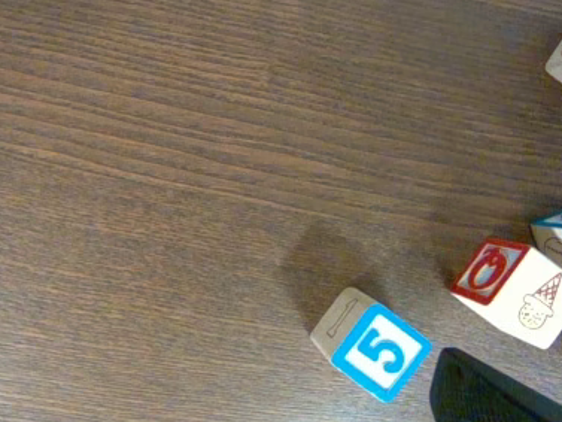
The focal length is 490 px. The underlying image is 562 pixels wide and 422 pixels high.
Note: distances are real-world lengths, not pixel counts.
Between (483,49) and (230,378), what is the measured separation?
18.4 centimetres

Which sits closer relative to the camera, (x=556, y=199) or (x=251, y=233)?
(x=251, y=233)

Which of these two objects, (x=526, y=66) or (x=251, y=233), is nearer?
(x=251, y=233)

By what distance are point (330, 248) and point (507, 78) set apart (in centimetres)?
11.0

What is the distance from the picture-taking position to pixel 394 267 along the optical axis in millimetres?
227

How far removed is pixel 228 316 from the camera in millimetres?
213

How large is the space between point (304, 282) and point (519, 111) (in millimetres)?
123

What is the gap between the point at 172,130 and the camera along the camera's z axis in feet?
0.670

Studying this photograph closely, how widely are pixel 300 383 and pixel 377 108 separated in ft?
0.418

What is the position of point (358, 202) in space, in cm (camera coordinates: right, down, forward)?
(3.3, -0.4, 22.2)

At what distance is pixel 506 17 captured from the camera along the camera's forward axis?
23.1 centimetres

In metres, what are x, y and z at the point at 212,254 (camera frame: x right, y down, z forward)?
(-0.030, 0.019, 0.210)

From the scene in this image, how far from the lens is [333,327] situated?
0.680ft

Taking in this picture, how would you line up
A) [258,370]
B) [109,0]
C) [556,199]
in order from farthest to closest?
[556,199] → [258,370] → [109,0]

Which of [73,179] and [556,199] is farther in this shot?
[556,199]

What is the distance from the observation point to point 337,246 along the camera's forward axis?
221mm

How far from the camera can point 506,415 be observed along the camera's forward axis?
0.080 meters

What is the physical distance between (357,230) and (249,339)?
2.67 inches

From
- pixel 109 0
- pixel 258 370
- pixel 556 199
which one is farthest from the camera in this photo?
pixel 556 199

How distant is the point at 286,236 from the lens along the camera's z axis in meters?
0.217

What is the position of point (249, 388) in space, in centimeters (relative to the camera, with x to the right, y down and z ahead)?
(-1.4, 7.9, 21.7)

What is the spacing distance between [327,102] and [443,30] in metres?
0.061

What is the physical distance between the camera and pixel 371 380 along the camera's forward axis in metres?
0.195
